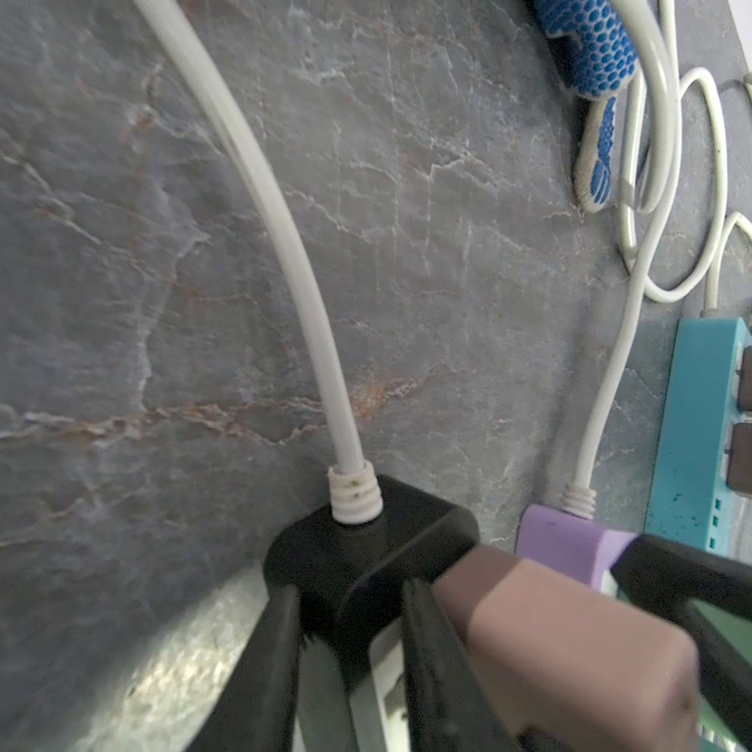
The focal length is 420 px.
Operator: Which side of the fingers is the plug at [566, 650] on, and how far over, in cm?
Robot: 4.1 cm right
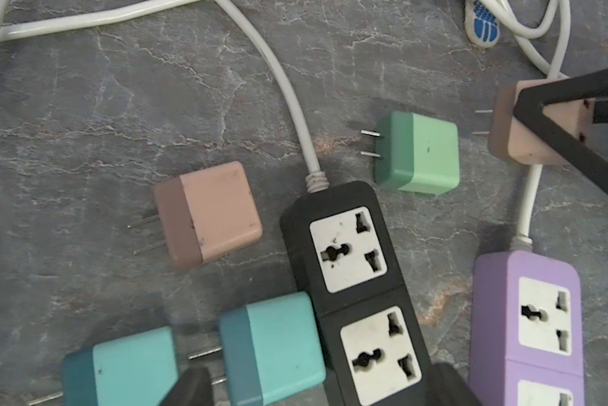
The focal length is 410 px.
Operator: Which side of the fingers is the black power strip on, and how far over, in cm?
Robot: 2.5 cm right
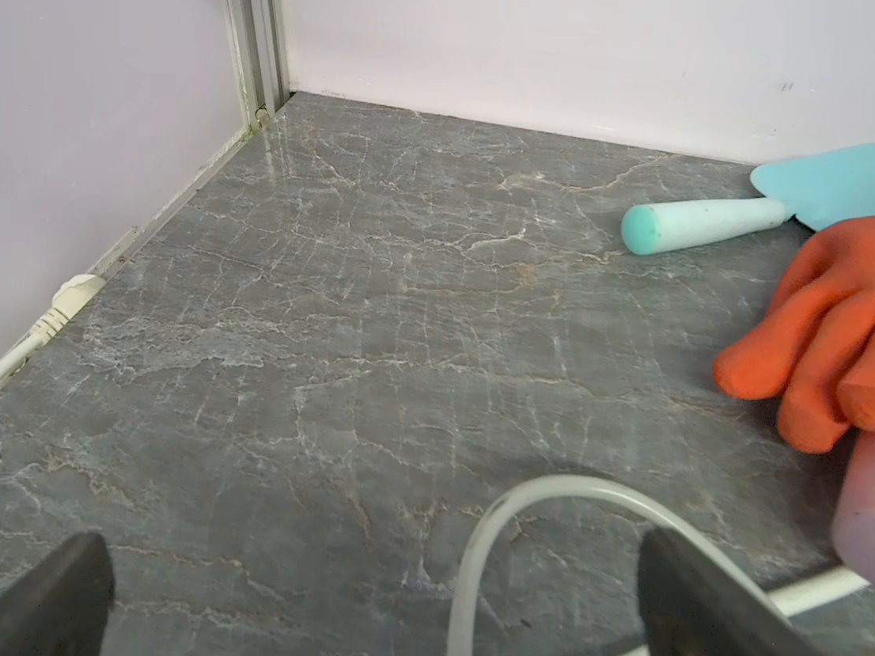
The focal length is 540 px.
Operator: Which side of the fingers is the blue trowel on, and how far over, in cm?
Robot: 28.4 cm right
